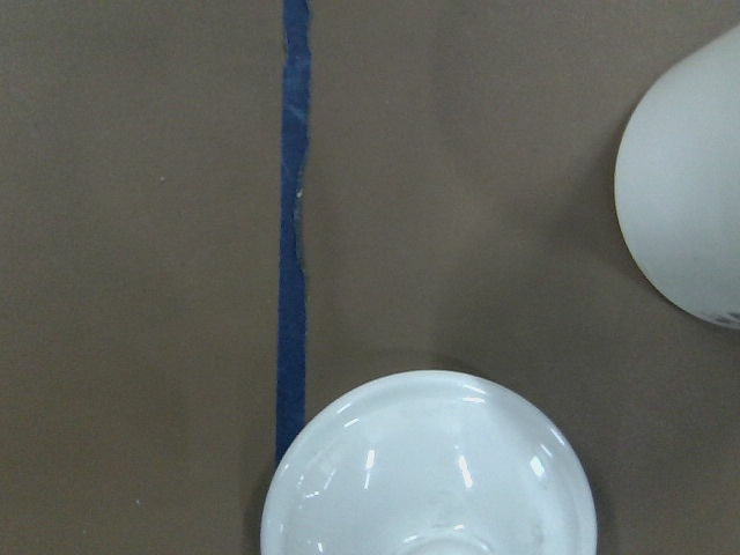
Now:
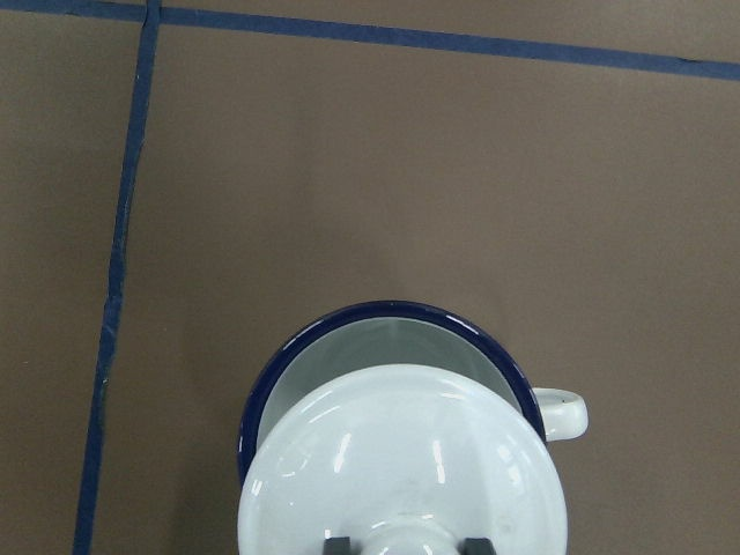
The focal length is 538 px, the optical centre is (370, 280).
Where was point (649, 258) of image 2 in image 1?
out of view
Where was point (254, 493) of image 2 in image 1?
moved
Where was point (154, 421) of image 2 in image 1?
[389, 249]
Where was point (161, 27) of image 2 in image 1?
out of view
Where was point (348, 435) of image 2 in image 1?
moved
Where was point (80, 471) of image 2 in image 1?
[278, 341]
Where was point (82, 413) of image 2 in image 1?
[270, 248]
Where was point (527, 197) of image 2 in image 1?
out of view
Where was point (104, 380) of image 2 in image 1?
[300, 192]
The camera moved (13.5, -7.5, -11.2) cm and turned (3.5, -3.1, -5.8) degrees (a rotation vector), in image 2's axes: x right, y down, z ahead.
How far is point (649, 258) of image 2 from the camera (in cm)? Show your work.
Match in image 1: out of view, so can't triangulate
Depth ≈ 29.2 cm
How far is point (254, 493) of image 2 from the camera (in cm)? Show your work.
Match in image 1: it moved, so can't triangulate
Depth ≈ 16.4 cm
